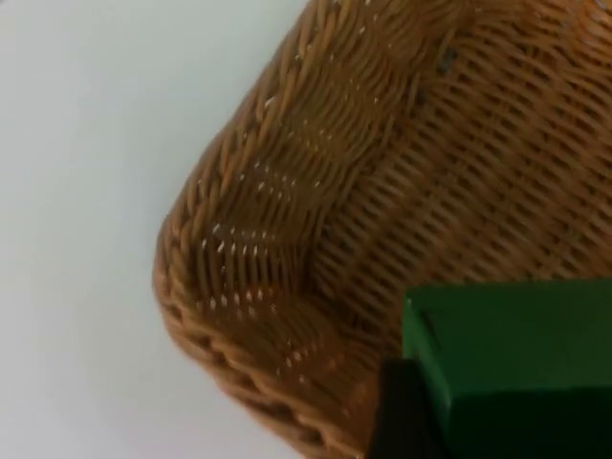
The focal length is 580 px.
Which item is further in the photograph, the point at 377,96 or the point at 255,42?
the point at 255,42

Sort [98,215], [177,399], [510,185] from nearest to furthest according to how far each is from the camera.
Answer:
[510,185] < [177,399] < [98,215]

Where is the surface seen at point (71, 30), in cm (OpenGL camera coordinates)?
(-11.8, 10.4, -29.1)

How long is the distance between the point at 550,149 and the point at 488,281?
0.181ft

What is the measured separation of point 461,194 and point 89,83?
0.18m

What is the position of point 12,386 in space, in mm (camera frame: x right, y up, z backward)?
(-137, -67, -272)

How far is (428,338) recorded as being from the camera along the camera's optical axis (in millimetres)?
105

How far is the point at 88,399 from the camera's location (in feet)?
0.86

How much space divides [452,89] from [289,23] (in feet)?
0.27

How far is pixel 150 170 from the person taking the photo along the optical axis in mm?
272

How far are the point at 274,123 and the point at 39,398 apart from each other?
0.566 ft

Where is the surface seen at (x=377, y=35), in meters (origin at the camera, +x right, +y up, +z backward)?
(0.024, 0.073, -0.211)

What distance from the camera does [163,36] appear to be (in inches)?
11.00

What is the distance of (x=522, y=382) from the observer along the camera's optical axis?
89 mm

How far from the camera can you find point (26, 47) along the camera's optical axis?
0.971 feet

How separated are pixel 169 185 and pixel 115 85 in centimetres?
5.8

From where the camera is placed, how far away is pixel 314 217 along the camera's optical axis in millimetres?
235

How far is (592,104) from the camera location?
221 millimetres

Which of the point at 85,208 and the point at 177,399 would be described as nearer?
the point at 177,399

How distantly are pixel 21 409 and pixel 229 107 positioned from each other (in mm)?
167

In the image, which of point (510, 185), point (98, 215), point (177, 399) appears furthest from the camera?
point (98, 215)

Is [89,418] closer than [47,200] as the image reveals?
Yes

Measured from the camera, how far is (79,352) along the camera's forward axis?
0.876 feet
